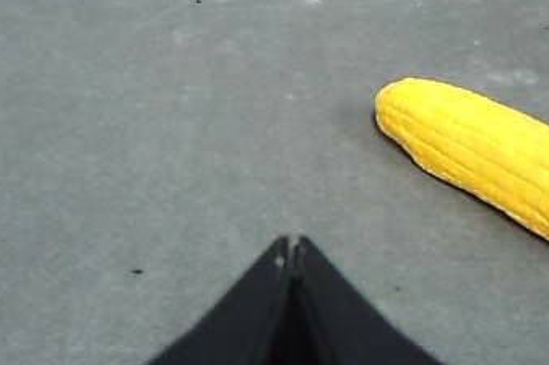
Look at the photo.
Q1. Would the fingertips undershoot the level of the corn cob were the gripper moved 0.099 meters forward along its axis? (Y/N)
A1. Y

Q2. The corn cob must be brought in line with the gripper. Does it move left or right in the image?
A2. Left

